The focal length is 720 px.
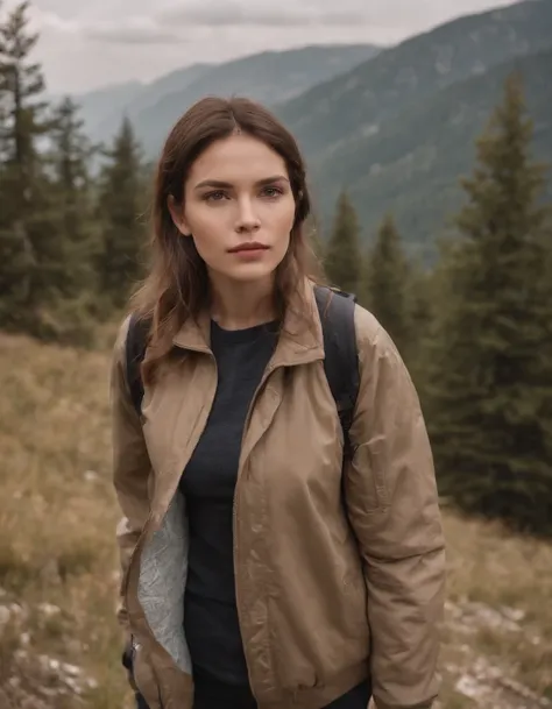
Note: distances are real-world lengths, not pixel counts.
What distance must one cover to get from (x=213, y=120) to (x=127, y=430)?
1001 millimetres

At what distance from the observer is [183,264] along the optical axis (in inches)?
90.3

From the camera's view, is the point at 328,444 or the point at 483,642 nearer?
the point at 328,444

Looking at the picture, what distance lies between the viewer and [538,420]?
12.4m

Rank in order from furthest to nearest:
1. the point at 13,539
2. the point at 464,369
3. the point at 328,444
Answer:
the point at 464,369 > the point at 13,539 > the point at 328,444

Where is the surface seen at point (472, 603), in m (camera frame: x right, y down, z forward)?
(1.53, 1.95, 5.66)

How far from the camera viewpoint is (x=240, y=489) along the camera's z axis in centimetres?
193

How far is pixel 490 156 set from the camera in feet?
42.9

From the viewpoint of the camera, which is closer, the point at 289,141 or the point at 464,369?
the point at 289,141

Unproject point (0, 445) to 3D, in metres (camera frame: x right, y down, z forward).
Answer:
(-2.82, 0.93, 7.40)

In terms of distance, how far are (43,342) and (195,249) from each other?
540 inches

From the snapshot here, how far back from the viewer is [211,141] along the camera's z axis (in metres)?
2.01

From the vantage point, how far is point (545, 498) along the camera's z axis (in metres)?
13.1

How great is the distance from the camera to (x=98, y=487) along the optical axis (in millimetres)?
6945

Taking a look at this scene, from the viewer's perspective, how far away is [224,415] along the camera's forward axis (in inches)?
80.0

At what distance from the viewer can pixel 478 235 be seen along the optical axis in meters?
13.2

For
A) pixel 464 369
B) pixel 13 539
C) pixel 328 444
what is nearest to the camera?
pixel 328 444

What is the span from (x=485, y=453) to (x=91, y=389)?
6845mm

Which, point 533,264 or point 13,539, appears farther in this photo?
point 533,264

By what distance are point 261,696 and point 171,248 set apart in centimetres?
140

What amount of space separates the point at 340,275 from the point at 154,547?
89.0ft

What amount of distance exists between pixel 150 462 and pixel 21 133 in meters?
14.6

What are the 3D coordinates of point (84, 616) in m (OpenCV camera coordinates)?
(-1.07, 1.46, 4.04)
